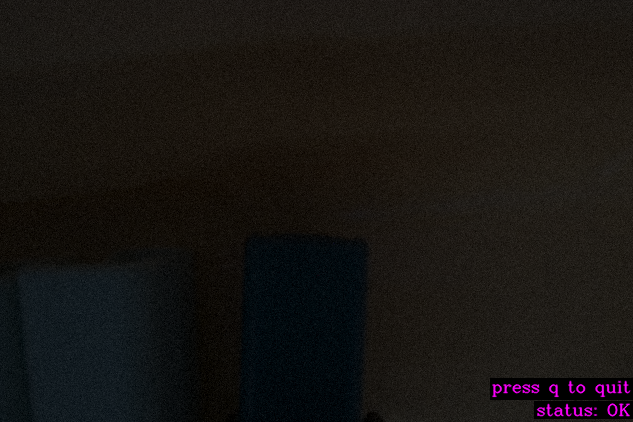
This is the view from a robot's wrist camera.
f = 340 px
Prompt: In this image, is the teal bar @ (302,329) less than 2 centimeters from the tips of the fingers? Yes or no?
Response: no

